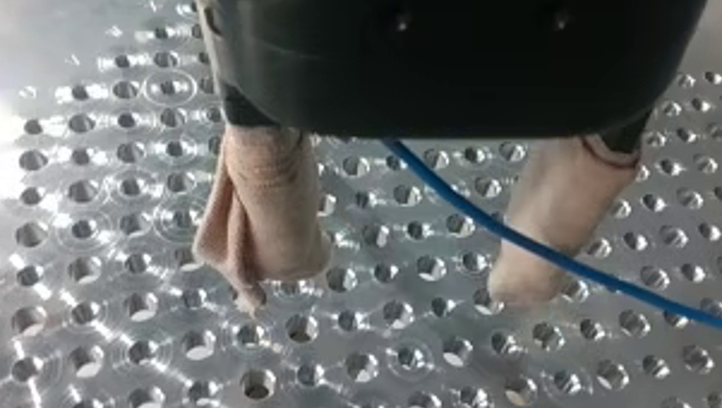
Operator: please estimate depth for the spot at pixel (651, 378)
Use mm. Just the number.
Robot: 209
Operator: how far the spot at pixel (675, 320) from the spot at pixel (684, 380)
Use mm. Just the number.
Robot: 20
Operator: How much distance separates the camera from the spot at pixel (281, 346) in mm? Just the number.
Robot: 201
Operator: Tell which is farther away: the spot at pixel (639, 181) or the spot at pixel (394, 356).
Robot: spot at pixel (639, 181)
